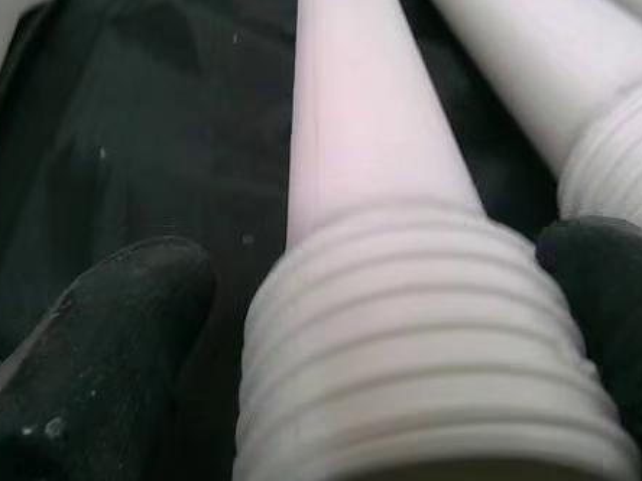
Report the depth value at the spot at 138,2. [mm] 245 mm
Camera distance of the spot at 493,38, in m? 0.151 m
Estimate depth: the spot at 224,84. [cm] 19.5 cm
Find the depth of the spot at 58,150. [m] 0.176 m
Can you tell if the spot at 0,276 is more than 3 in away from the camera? Yes
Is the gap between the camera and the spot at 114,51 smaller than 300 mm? Yes
